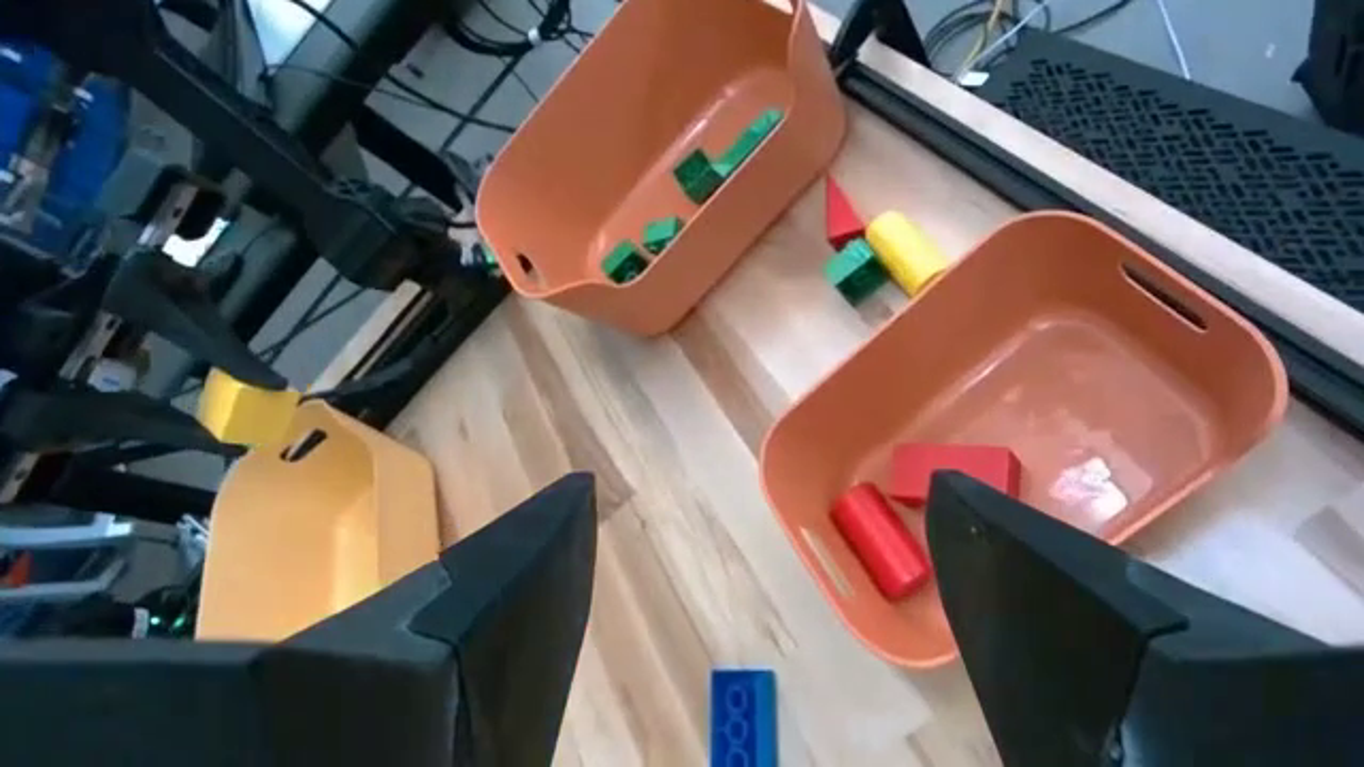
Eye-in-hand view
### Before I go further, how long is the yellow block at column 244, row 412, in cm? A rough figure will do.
Maybe 4 centimetres.

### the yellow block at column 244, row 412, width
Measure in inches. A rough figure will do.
That'd be about 1 inch.

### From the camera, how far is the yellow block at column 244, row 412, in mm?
It's about 331 millimetres away.

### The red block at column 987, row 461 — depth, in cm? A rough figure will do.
Around 35 centimetres.

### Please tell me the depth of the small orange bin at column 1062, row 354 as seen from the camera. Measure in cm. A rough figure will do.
It's about 37 centimetres away.

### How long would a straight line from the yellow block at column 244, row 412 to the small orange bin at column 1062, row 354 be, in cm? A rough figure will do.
The distance is about 42 centimetres.

